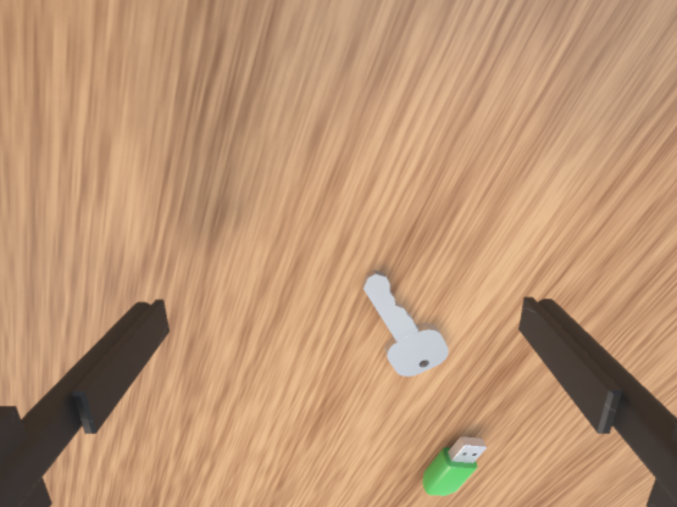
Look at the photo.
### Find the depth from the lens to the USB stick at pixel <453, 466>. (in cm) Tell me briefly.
Close to 17.8 centimetres.

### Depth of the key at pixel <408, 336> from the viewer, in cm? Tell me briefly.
Roughly 13.7 centimetres.

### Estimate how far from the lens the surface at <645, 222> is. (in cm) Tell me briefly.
13.0 centimetres, roughly.

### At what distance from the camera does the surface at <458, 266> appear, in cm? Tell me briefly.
Depth: 12.8 centimetres.

